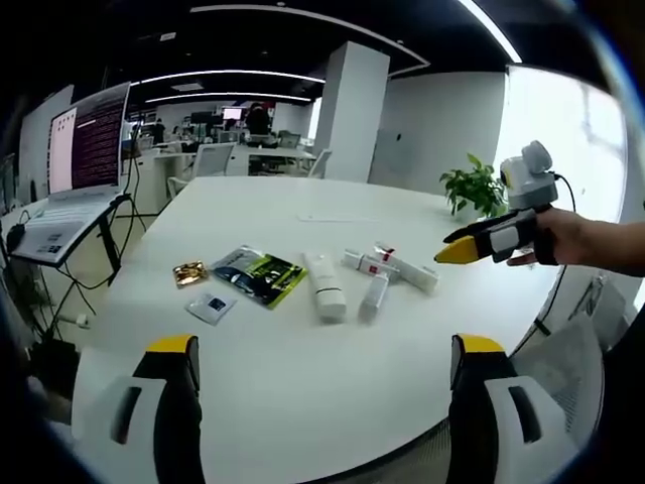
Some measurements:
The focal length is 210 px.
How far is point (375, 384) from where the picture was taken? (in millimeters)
216 millimeters
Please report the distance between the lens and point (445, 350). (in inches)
10.6 inches
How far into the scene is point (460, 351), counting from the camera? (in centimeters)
7.9 centimeters
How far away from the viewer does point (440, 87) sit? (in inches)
91.0 inches
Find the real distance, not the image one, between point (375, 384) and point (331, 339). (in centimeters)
9.0 centimeters
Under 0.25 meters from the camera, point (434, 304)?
no
